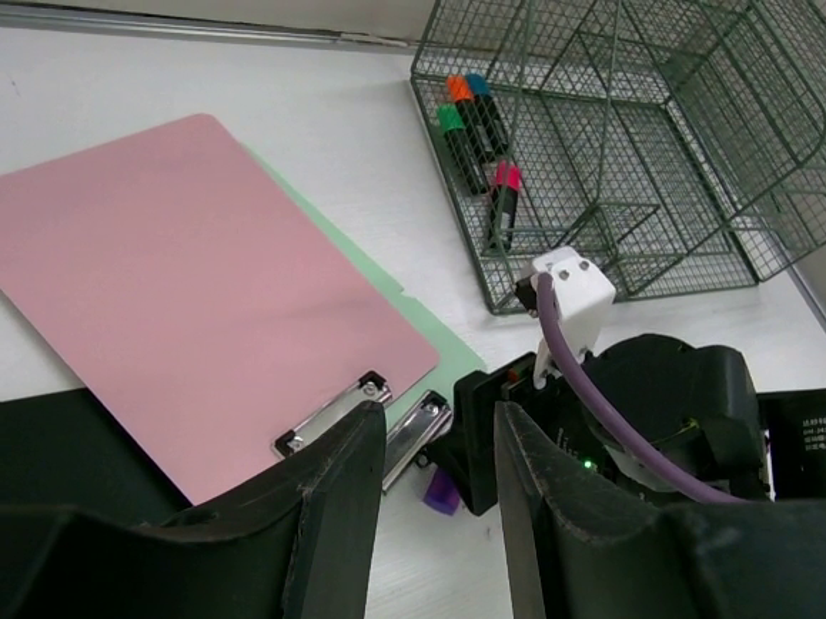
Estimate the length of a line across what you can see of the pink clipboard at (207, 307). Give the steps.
True span ≈ 27.3 cm
Edge pixels: (71, 156), (305, 417)
Apparent span = √((305 - 71)² + (417 - 156)²) = 351 px
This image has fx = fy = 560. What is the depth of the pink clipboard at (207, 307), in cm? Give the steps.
Depth = focal length × true span / apparent span = 560 × 27.3 / 351 = 43.6 cm
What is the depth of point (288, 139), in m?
0.515
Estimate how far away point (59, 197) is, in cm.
40.8
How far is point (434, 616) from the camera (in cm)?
38.6
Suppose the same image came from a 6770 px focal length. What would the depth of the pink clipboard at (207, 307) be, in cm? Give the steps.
Depth = focal length × true span / apparent span = 6770 × 27.3 / 351 = 526.6 cm
